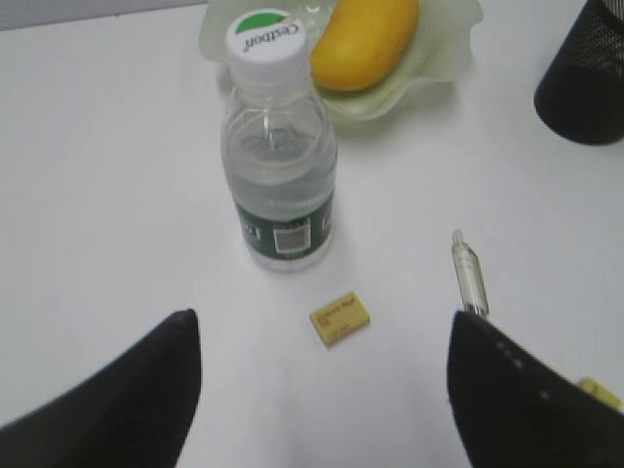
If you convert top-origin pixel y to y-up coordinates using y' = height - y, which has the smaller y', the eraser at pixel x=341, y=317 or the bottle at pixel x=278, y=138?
the eraser

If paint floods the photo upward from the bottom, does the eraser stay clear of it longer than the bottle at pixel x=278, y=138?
no

